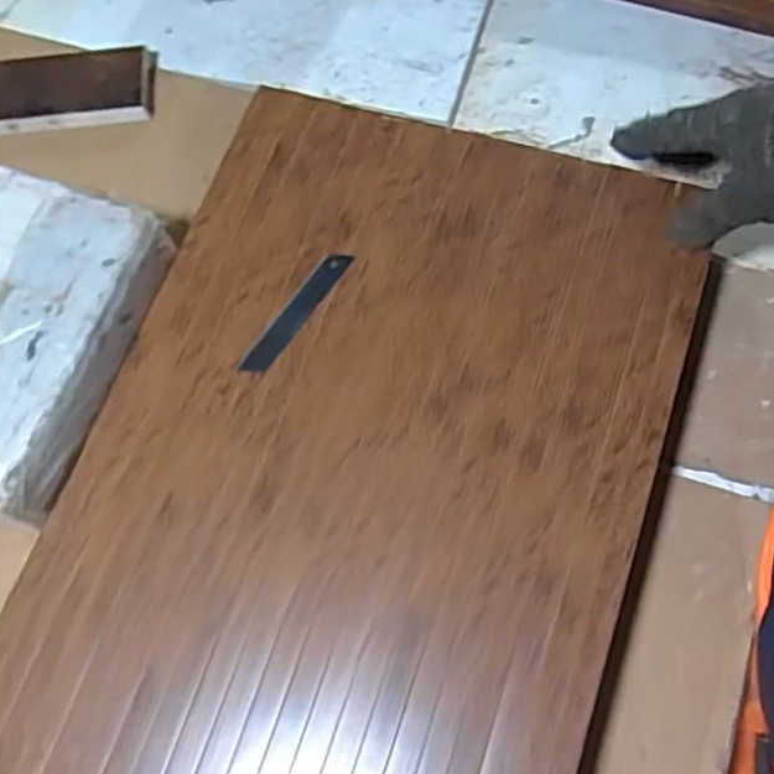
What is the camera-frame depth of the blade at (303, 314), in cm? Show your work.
Opposite edges: (344, 254), (248, 374)
Actual size across the line of sight ≈ 9.7 cm
Apparent size = √((344 − 248)² + (374 − 254)²) = 154 px
Focal length ≈ 810 px
Depth = focal length × actual size ÷ apparent size = 810 × 9.7 ÷ 154 = 51.0 cm
